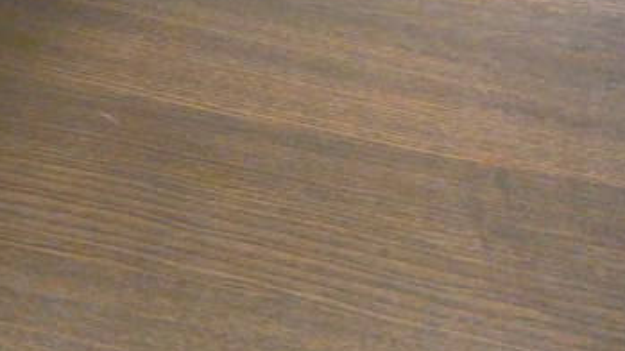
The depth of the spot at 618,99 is 39.1 cm.
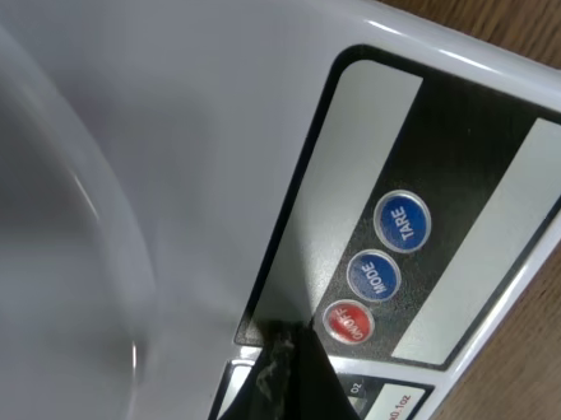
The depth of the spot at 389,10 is 6.5 cm.
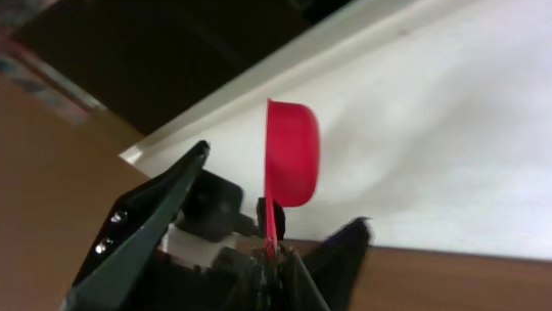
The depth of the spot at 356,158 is 42.7 cm.
